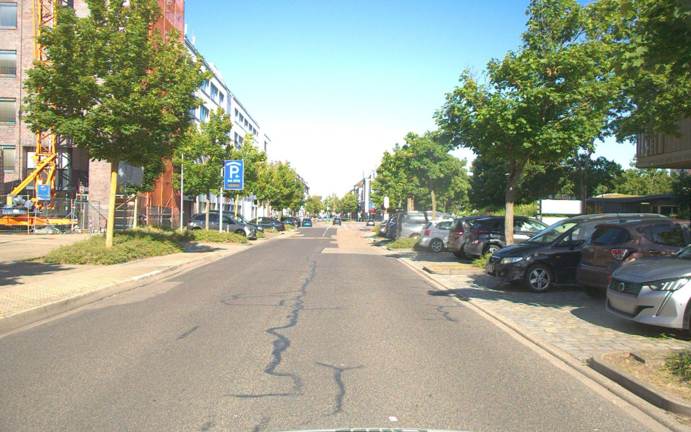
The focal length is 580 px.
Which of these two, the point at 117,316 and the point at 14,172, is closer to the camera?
the point at 117,316

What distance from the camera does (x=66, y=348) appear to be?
668 cm

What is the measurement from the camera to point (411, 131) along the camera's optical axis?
3990cm

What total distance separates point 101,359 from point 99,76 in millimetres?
13271

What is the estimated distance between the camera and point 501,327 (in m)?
8.39

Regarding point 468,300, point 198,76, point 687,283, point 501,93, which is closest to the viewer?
point 687,283

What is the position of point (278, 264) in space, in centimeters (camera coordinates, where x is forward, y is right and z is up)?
(1896, -238, -160)

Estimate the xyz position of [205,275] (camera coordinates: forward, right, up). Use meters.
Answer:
(15.10, -3.78, -1.56)

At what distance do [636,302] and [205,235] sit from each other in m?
25.9

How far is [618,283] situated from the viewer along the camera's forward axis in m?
8.30

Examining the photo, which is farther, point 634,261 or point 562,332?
point 634,261

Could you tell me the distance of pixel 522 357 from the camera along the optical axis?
6532 mm

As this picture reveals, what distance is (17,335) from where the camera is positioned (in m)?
7.53

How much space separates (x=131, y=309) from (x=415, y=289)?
591cm

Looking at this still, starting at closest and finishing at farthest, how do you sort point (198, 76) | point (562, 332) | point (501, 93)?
point (562, 332), point (501, 93), point (198, 76)

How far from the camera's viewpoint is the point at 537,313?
952 centimetres

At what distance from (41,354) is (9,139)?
39.9 meters

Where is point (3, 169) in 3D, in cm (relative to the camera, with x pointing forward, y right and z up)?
(3650, -2186, 257)

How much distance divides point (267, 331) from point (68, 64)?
39.5 ft

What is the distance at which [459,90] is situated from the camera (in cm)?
1667

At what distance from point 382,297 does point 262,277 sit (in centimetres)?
425

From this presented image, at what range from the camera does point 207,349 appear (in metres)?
6.61

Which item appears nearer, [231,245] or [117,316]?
[117,316]
